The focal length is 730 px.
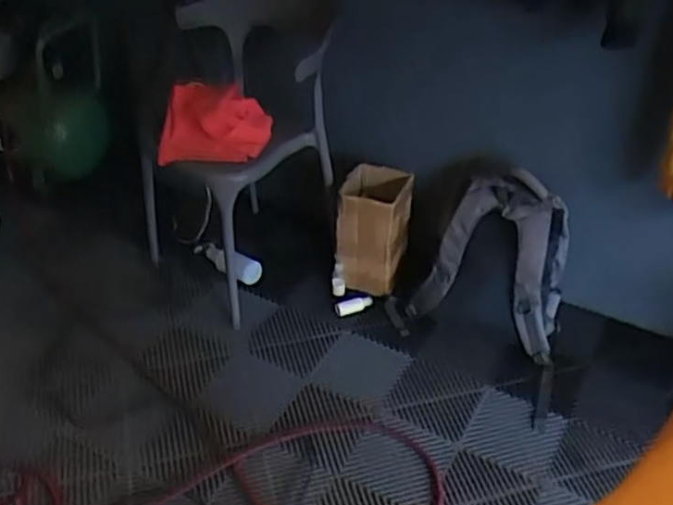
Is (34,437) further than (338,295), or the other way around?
(338,295)

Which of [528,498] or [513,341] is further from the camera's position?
[513,341]

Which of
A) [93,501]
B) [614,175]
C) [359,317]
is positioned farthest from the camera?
[359,317]

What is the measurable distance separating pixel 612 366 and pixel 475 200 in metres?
0.52

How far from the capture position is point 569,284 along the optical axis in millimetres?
1834

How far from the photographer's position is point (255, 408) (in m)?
1.82

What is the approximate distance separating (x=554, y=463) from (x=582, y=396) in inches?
8.42

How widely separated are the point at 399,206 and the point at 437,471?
624 millimetres

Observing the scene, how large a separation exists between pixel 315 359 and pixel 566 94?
85.7cm

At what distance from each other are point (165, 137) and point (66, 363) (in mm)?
578

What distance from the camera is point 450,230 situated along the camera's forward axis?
174.0 cm

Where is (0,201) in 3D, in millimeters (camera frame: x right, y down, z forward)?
(-985, -150, 2195)

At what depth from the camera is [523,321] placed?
1.76 meters

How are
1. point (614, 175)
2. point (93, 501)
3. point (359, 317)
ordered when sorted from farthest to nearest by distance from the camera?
point (359, 317), point (614, 175), point (93, 501)

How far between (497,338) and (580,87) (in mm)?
624

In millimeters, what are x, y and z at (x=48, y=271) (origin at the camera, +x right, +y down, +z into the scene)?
(-758, 49, 1969)

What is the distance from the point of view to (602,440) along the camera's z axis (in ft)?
5.22

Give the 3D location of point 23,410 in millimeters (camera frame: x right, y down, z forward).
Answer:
(-685, 345, 1644)

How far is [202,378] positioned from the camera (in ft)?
5.98

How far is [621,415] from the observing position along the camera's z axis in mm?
1648

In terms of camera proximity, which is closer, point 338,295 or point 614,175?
point 614,175

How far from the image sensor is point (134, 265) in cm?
194.0

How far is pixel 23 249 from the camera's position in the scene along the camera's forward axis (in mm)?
2016
